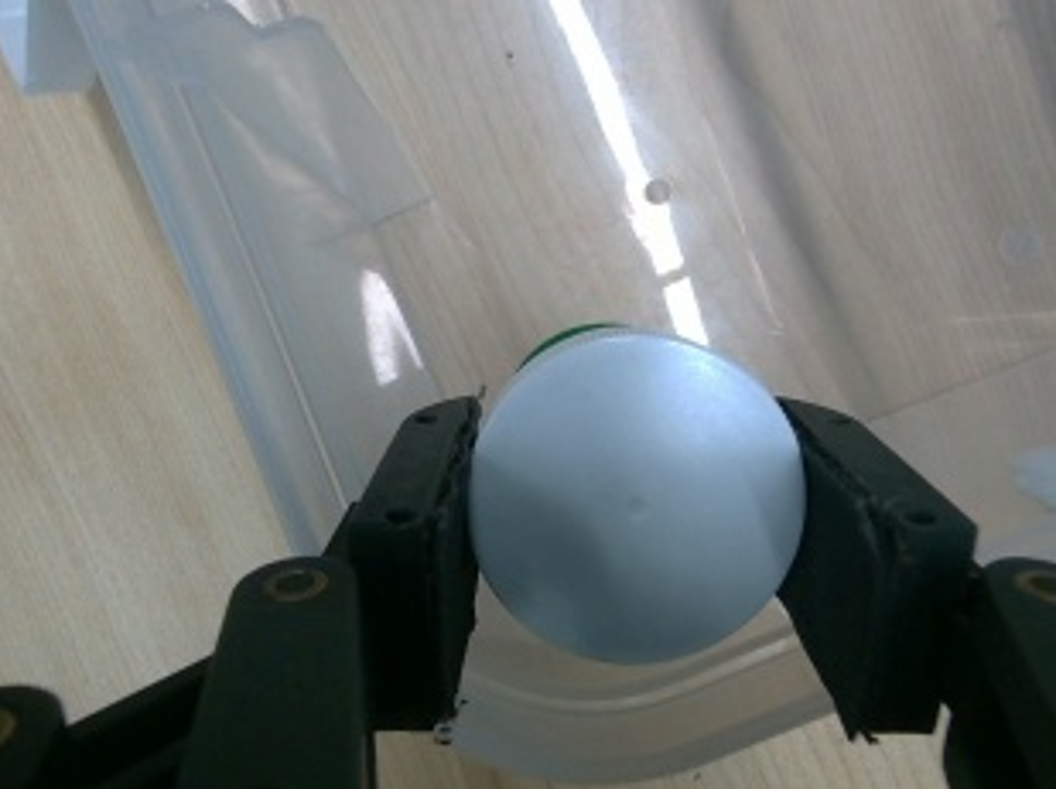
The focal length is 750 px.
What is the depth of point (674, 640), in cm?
8.6
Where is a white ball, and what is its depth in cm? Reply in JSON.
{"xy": [637, 490], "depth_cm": 8.5}
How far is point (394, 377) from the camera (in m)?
0.182
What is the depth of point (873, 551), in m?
0.073
